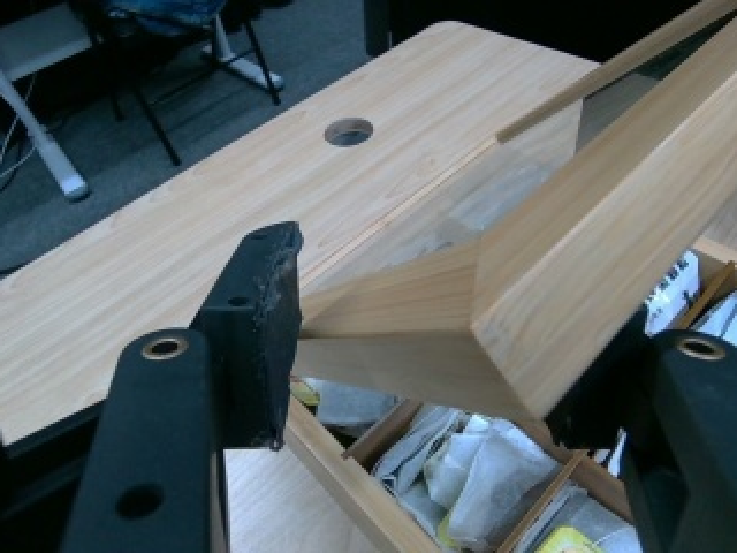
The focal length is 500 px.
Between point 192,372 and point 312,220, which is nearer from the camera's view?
point 192,372

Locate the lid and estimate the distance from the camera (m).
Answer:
(625, 217), 0.069 m

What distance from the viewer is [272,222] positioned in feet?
1.405

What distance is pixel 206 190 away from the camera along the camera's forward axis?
46.6 cm

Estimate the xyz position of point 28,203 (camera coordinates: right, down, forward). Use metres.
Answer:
(-1.106, -0.236, 1.610)

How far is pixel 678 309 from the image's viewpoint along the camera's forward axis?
0.847 ft

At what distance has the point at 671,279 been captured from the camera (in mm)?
260

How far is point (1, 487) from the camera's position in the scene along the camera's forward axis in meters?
0.061

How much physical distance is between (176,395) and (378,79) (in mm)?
550

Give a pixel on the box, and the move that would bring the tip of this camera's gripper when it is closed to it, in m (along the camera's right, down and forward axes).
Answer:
[339, 473], offset (-0.016, 0.088, 0.103)

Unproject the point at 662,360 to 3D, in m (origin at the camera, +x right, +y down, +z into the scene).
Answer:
(0.042, 0.012, 0.071)

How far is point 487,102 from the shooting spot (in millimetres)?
508

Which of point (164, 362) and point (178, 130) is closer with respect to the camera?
point (164, 362)

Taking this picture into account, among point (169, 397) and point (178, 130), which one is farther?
point (178, 130)

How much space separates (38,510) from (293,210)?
381mm

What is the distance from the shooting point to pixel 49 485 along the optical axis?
0.215 ft

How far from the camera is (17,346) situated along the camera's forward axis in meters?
0.369

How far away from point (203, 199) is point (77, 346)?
6.57 inches

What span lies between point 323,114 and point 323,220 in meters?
0.164
